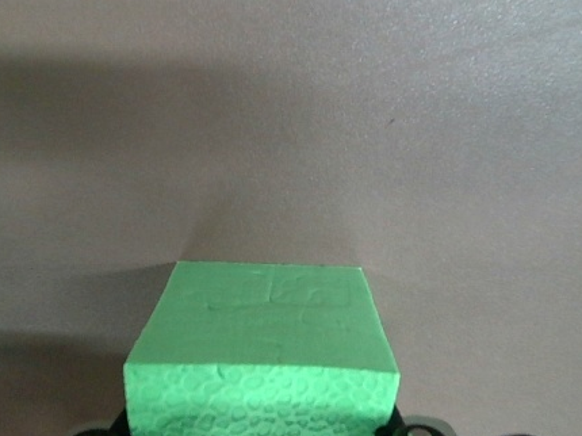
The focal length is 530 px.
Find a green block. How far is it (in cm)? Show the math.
Position in the image: (261, 373)
Edge pixels: (126, 388), (395, 394)
Span in pixels = √((395 - 126)² + (394 - 388)²) = 269 px
Physical span ≈ 5.9 cm
Depth = focal length · physical span / span in pixels = 530 · 5.9 / 269 = 11.6 cm
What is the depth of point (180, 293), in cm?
14.6
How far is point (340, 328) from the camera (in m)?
0.13
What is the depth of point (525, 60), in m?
0.16
